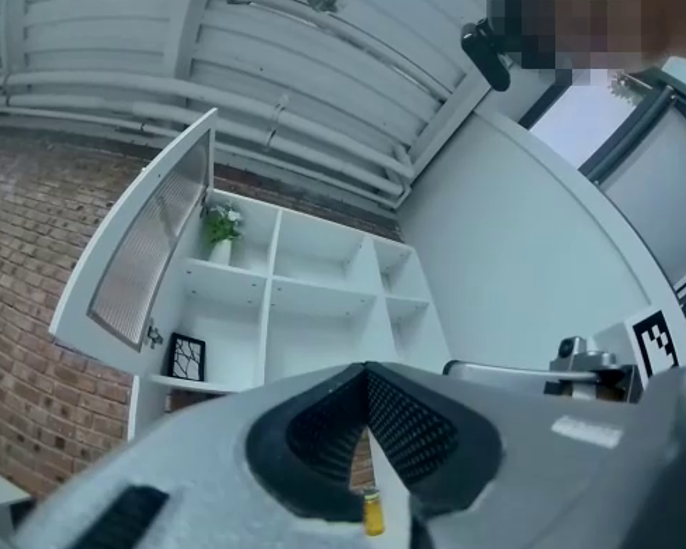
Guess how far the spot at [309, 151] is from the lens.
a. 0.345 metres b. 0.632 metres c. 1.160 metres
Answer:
c.
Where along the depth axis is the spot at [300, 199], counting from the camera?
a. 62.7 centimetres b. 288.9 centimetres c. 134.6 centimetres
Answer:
c.
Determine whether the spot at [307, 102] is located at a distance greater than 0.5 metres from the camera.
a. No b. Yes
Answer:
b.
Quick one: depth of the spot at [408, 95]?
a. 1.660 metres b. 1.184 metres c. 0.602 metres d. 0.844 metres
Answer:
b.
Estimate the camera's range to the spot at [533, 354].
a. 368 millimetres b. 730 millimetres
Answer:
b.
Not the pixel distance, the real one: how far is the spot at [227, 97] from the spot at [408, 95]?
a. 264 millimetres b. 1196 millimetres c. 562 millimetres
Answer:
b.
